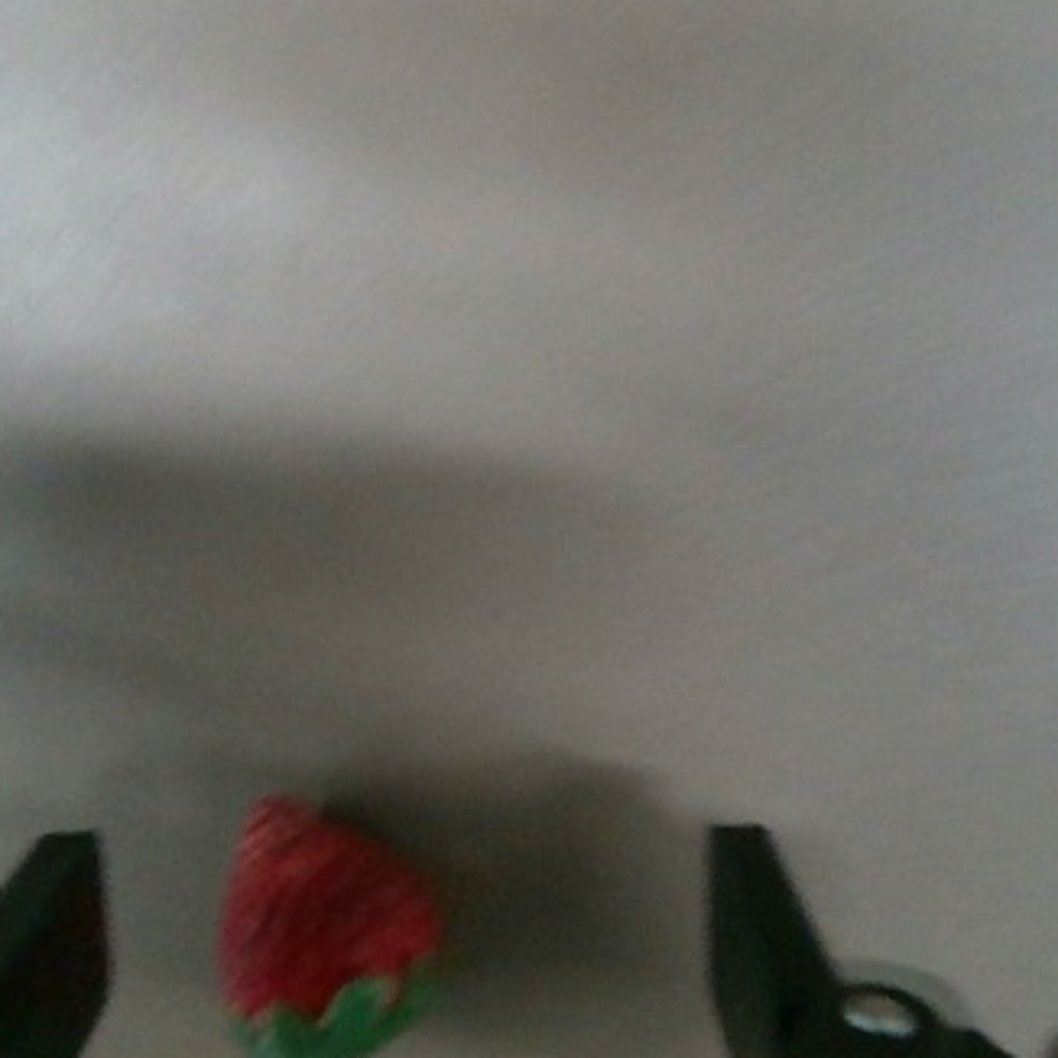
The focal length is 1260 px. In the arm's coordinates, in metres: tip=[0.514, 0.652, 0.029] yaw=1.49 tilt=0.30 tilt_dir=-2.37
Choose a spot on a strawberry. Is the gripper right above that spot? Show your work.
Strawberry: pixel (332, 933)
Where the gripper would land: (444, 829)
Error right in the image ≈ -0.011 m
Error up in the image ≈ -0.010 m
Image right, in the arm's axes = (cos(yaw), sin(yaw)) = (cos(1.49), sin(1.49)) = (0.081, 0.997)
Image up, in the arm's axes = (-sin(yaw), cos(yaw)) = (-0.997, 0.081)
Move = error right × image right + error up × image up = -0.011 × (0.081, 0.997) + (-0.010) × (-0.997, 0.081) = (0.009, -0.012) m
New position = tip + move = (0.514, 0.652) + (0.009, -0.012) = (0.523, 0.640) m
Distance to move = √(0.009² + (-0.012)²) = 0.015 m
Lined up (within 0.02 m)? 0.015 < 0.02, so yes
